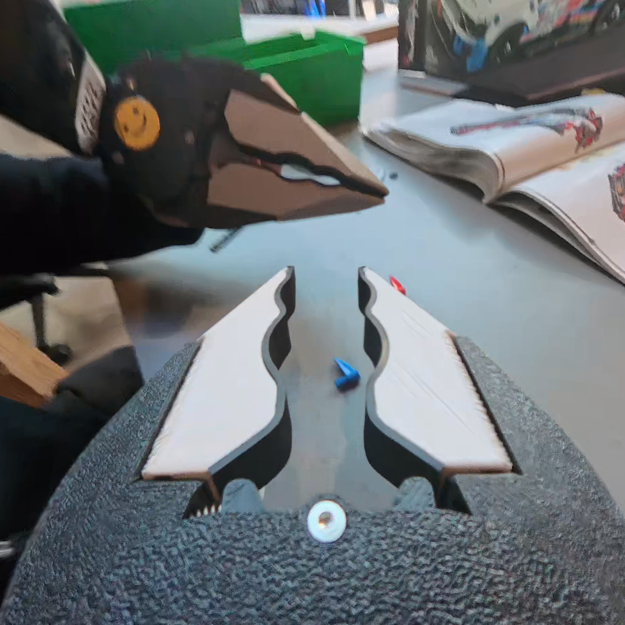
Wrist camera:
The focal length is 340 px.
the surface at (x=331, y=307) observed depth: 27 centimetres
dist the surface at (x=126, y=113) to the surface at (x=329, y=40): 54 centimetres
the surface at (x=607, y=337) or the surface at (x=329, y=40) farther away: the surface at (x=329, y=40)
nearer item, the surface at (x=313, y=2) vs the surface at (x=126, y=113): the surface at (x=126, y=113)
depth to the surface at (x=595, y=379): 19 centimetres
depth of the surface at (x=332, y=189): 19 centimetres
